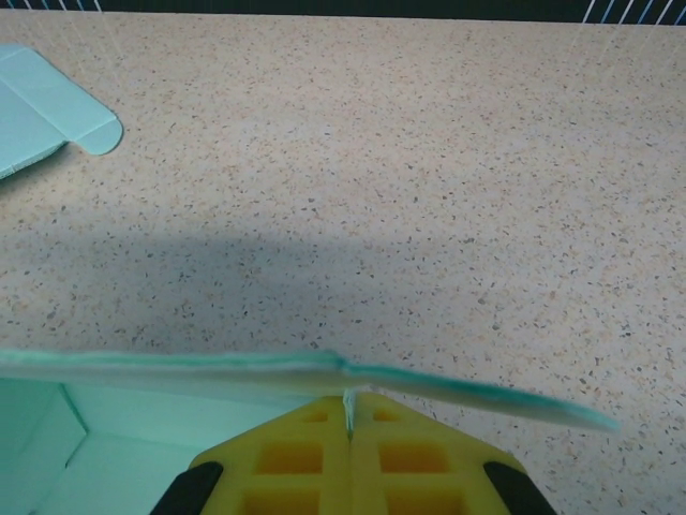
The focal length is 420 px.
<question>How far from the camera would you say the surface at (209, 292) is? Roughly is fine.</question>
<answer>around 25 centimetres</answer>
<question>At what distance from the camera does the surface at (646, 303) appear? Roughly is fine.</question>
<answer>around 25 centimetres</answer>
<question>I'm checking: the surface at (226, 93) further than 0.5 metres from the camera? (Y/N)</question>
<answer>N</answer>
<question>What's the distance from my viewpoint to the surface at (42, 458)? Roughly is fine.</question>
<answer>around 18 centimetres</answer>
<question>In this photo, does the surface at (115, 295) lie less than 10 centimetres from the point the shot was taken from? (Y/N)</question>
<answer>N</answer>
